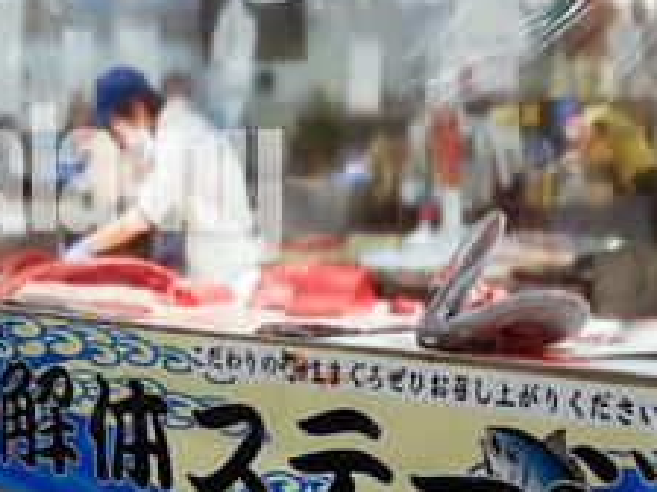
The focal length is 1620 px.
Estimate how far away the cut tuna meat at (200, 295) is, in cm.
548.4
